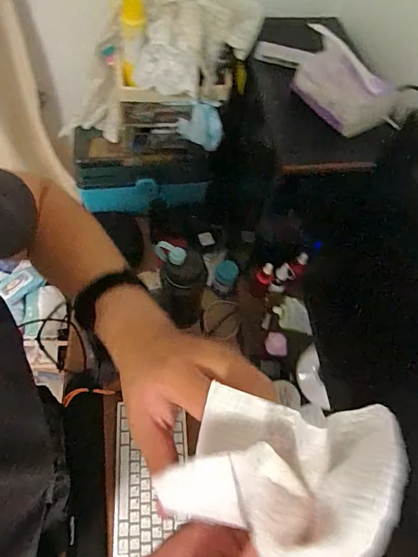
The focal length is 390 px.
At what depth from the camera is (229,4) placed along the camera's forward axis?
656mm

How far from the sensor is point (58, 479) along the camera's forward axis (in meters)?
0.55

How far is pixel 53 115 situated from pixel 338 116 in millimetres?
702

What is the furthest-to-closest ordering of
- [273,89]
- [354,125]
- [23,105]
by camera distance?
[23,105] > [273,89] > [354,125]

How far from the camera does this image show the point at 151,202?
929 millimetres

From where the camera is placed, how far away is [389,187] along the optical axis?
0.72 meters

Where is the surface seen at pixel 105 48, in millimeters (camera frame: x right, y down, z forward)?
(-202, -448, 730)

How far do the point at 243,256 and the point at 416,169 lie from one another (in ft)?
1.30

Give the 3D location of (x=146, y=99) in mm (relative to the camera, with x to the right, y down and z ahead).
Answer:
(-121, -342, 726)

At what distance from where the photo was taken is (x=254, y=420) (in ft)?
0.68

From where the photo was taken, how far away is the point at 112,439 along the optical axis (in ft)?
2.45

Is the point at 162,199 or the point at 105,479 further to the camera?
the point at 162,199

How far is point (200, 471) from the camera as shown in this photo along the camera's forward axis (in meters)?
0.18

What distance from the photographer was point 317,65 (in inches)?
25.07

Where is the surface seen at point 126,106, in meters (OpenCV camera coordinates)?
(-0.166, -0.343, 0.756)

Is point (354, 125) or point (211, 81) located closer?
point (354, 125)

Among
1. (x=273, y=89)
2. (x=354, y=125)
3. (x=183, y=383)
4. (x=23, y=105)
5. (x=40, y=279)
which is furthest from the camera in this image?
(x=40, y=279)

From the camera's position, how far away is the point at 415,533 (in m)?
0.75

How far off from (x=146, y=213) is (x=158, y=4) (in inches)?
17.31

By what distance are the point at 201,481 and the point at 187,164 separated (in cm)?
75.3

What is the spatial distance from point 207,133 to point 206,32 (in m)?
0.18

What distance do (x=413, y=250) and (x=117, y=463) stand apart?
2.189 feet

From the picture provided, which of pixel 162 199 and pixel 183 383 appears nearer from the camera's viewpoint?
pixel 183 383
